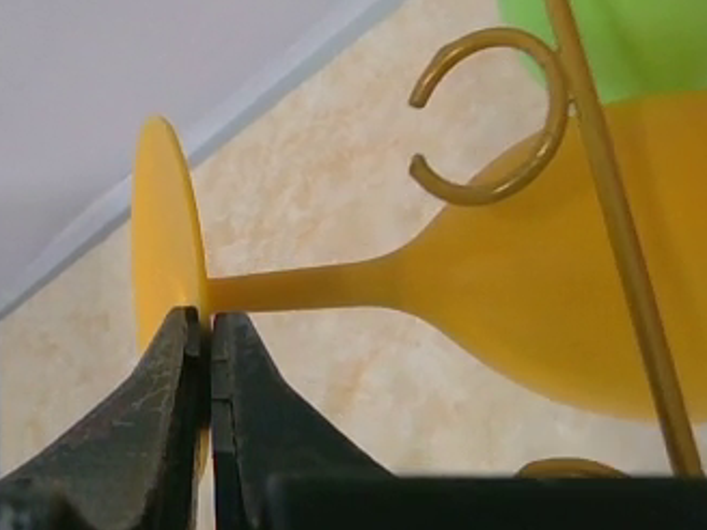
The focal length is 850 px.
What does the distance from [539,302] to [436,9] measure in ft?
1.560

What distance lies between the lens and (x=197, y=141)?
30.81 inches

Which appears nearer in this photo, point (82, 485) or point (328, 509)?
point (328, 509)

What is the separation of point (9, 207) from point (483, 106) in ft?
1.749

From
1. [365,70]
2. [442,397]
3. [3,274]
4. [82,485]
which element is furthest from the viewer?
[3,274]

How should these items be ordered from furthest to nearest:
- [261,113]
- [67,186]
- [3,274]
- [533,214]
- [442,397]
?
1. [3,274]
2. [67,186]
3. [261,113]
4. [442,397]
5. [533,214]

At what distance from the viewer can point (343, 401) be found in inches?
24.53

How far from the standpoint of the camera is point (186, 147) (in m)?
0.790

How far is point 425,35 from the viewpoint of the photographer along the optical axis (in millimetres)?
613

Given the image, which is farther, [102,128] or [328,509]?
[102,128]

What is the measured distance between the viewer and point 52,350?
36.42 inches

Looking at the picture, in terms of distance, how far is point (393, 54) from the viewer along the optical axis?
24.89 inches

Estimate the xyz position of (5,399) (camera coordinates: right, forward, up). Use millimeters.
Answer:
(-422, 993, -165)

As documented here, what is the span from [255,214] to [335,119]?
112mm

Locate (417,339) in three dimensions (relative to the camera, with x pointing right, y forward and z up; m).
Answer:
(0.041, 0.585, -0.049)

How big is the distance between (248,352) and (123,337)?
29.48 inches

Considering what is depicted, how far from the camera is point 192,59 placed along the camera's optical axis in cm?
69.6

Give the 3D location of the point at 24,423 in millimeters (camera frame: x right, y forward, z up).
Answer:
(-379, 949, -184)

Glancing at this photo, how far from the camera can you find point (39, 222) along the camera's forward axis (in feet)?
2.946

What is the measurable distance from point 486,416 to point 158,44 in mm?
383

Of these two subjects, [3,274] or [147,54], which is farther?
[3,274]

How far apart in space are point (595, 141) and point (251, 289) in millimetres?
69

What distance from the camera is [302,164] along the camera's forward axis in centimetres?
68.3
